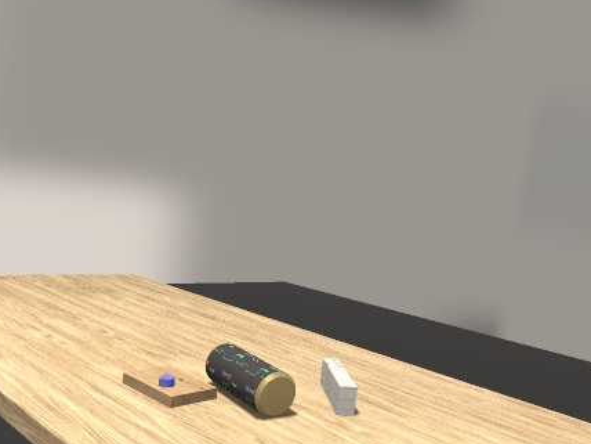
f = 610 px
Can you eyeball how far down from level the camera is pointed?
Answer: approximately 2°
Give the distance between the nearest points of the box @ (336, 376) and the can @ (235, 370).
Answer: approximately 53mm
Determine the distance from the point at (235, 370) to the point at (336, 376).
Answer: approximately 125mm
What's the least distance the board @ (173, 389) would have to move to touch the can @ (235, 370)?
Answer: approximately 9mm
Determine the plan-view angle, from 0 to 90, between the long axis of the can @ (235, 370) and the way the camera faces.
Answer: approximately 34°
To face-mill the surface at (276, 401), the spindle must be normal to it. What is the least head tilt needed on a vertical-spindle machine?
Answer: approximately 90°
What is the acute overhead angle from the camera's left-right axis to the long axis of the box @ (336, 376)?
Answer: approximately 83°
